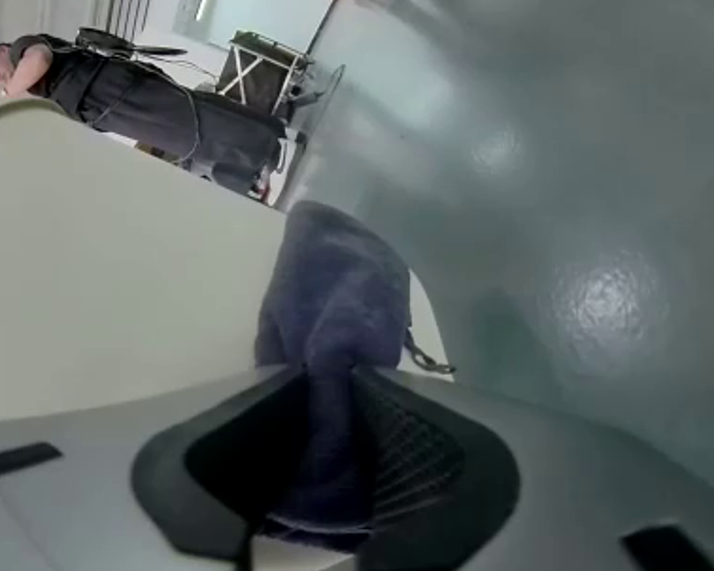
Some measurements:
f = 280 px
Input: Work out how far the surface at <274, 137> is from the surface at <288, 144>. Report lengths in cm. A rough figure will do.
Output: About 7 cm
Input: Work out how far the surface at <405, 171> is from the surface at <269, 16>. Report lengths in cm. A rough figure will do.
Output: About 560 cm
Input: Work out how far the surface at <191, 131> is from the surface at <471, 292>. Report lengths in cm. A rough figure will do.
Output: About 119 cm
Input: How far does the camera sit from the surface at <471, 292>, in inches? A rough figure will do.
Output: About 9 in
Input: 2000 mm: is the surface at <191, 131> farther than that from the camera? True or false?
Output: False
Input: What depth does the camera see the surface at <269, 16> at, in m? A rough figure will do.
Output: About 3.40 m
